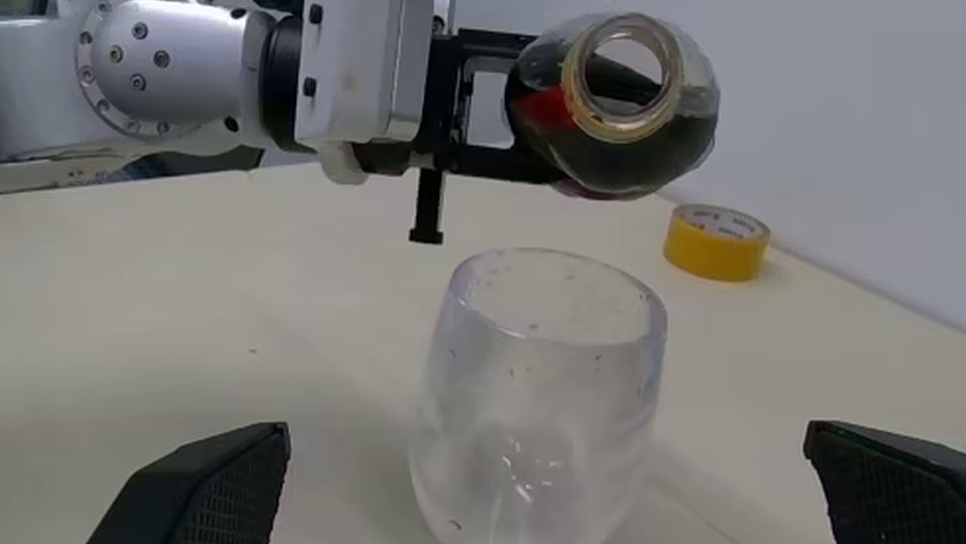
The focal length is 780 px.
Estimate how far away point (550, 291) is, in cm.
22.0
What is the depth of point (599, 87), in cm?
23.3
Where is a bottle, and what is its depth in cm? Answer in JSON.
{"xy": [625, 126], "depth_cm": 22.5}
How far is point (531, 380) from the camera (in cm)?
19.4
